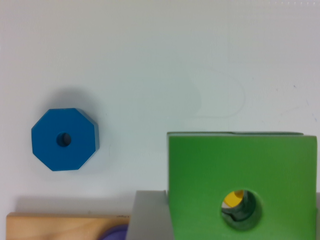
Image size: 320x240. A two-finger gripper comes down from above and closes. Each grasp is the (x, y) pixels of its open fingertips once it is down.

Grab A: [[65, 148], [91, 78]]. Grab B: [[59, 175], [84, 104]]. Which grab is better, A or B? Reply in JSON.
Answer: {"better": "B", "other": "finger_hits_object"}

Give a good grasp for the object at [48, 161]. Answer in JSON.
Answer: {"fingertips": [[57, 102], [79, 174]]}

